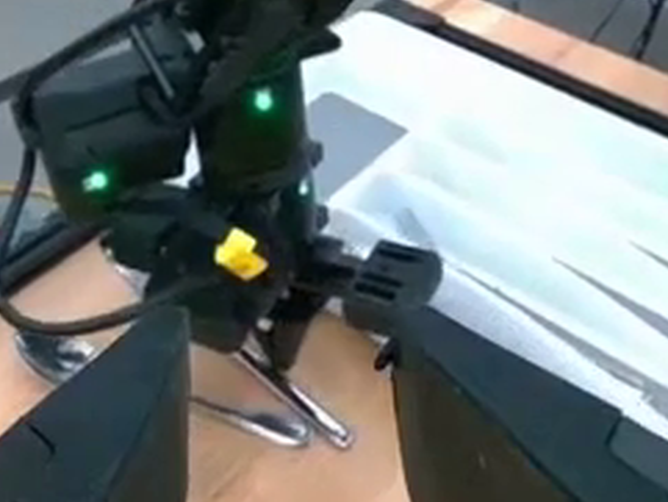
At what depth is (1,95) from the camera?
2.08 metres

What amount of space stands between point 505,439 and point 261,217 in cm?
37.0

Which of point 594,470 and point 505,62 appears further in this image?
point 505,62

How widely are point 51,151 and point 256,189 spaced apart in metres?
0.10

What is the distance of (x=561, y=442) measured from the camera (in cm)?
7.4

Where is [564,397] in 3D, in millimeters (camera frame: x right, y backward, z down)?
(20, -83, 13)

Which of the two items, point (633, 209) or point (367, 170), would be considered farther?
point (633, 209)

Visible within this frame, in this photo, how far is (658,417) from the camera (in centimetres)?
56.1

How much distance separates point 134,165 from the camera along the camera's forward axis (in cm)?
40.5

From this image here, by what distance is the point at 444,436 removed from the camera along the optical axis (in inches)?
3.57

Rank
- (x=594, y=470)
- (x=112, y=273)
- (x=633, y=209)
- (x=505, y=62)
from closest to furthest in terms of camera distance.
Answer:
(x=594, y=470)
(x=112, y=273)
(x=633, y=209)
(x=505, y=62)

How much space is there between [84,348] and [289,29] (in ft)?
0.77

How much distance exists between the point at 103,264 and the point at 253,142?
21.0 centimetres

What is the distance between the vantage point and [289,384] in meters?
0.54

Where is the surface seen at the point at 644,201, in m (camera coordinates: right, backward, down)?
(0.225, -0.699, -0.038)

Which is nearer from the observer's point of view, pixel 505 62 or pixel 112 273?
pixel 112 273

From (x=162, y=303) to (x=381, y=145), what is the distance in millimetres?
336

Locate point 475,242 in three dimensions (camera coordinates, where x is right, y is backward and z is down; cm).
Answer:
(9.2, -62.8, -0.7)

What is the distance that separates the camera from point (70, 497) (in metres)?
0.06

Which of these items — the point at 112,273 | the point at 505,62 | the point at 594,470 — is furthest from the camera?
the point at 505,62

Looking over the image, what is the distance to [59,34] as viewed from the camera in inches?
91.23

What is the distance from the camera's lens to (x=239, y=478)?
0.49 meters

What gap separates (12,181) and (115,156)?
5.196ft
